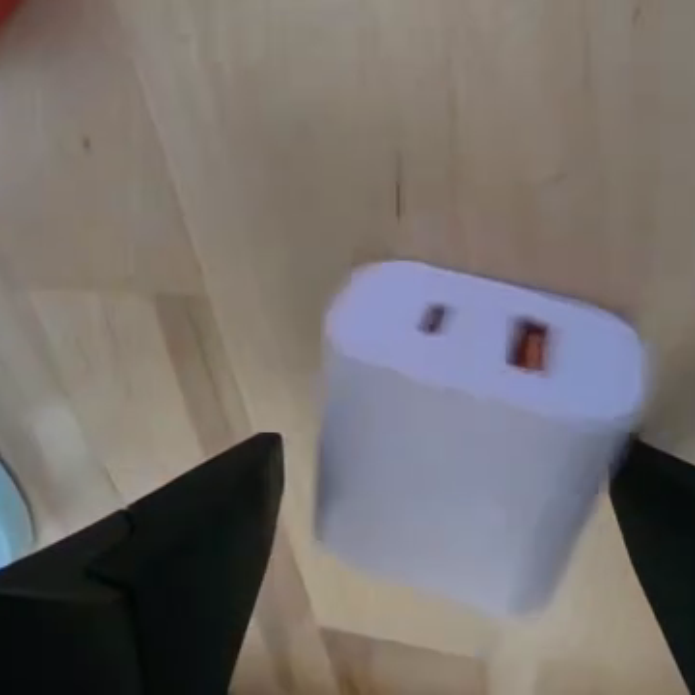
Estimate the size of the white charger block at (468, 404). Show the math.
True size: about 5.0 cm
Endpoints: (407, 581), (511, 284)
Size in the image = sqrt((511 - 407)^2 + (581 - 284)^2) = 315 px
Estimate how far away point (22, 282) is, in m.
0.120
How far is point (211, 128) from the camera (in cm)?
8.9
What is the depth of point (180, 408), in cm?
12.9
